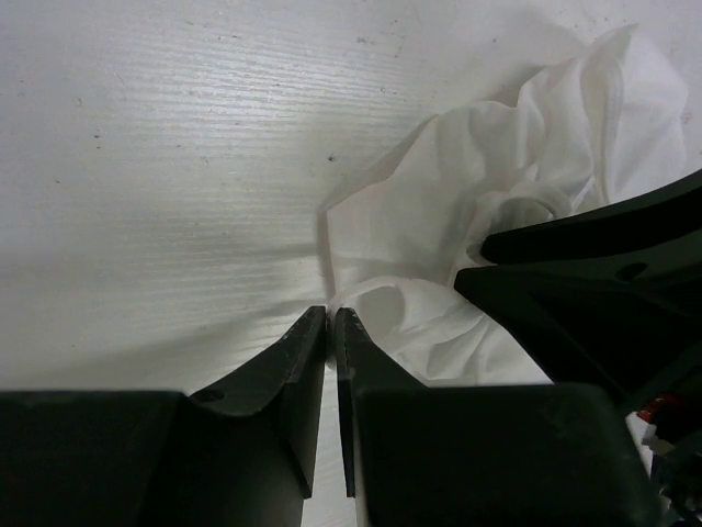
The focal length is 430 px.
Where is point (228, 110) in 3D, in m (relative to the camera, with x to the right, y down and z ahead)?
(-0.040, -0.055, 0.148)

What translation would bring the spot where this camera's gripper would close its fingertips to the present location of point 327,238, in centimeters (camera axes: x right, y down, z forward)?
(-0.2, -2.9, 2.6)

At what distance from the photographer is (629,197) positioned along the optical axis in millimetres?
206

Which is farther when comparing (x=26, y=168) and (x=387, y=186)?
(x=387, y=186)

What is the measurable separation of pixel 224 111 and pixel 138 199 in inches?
1.65

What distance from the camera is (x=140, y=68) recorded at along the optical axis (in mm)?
133

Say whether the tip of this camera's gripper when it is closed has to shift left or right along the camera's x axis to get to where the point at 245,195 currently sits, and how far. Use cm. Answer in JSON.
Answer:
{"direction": "left", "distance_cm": 3.1}

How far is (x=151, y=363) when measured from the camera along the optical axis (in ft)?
0.488

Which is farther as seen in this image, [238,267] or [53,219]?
[238,267]

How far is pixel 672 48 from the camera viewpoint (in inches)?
11.01

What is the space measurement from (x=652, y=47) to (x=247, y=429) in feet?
0.726

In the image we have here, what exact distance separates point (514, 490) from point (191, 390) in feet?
0.486

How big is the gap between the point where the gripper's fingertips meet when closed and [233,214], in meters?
0.051

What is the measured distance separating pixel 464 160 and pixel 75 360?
6.53 inches

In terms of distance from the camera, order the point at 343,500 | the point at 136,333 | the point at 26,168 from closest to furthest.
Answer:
1. the point at 26,168
2. the point at 136,333
3. the point at 343,500

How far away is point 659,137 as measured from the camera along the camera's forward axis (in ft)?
0.653

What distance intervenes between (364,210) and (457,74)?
0.081m

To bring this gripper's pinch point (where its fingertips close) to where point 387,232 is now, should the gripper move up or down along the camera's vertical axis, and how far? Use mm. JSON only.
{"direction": "up", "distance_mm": 32}

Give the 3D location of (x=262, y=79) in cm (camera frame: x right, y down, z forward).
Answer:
(-2.9, -6.8, 15.2)

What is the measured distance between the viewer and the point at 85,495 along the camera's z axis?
2.9 cm

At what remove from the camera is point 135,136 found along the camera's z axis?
0.445 feet

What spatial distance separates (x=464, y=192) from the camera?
188 millimetres

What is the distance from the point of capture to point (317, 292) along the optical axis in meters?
0.177

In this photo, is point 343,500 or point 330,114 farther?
point 343,500

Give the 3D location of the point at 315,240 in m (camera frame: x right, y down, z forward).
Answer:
(-0.011, -0.012, 0.172)

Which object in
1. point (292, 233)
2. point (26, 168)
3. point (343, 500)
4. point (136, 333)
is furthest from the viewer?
point (343, 500)
